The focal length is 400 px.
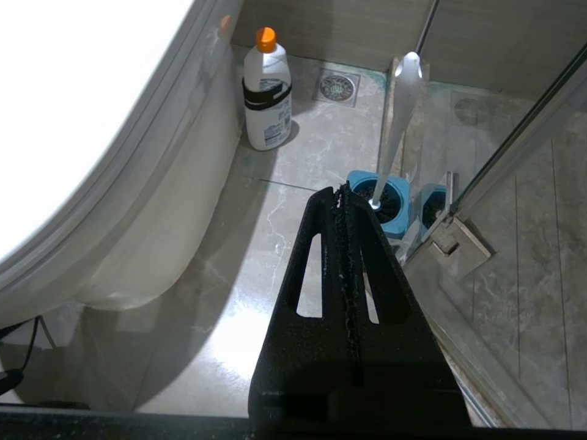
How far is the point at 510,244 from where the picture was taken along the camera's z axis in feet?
1.196

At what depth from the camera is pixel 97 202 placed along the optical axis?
12.65 inches

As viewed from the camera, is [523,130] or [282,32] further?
[282,32]

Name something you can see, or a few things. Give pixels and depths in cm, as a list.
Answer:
- orange cap (266, 39): 60.1 cm
- holder (395, 223): 56.5 cm

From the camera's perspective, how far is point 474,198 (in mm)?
366

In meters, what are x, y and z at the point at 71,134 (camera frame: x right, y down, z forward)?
(-0.176, -0.068, 0.314)

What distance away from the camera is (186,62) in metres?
0.392

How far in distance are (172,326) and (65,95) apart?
433mm

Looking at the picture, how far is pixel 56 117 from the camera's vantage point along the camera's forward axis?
322 mm

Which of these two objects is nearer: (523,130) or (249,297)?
(523,130)

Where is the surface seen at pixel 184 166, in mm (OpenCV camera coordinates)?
(-152, -75, 554)

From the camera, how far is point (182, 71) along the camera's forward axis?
38.8 centimetres

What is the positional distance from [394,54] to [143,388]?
816 millimetres

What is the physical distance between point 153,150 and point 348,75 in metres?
0.645

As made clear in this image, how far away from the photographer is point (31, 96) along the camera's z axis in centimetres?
33.1

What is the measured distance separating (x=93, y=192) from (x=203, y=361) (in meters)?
0.418

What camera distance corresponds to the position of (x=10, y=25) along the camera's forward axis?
0.367 meters

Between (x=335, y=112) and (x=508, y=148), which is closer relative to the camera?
(x=508, y=148)
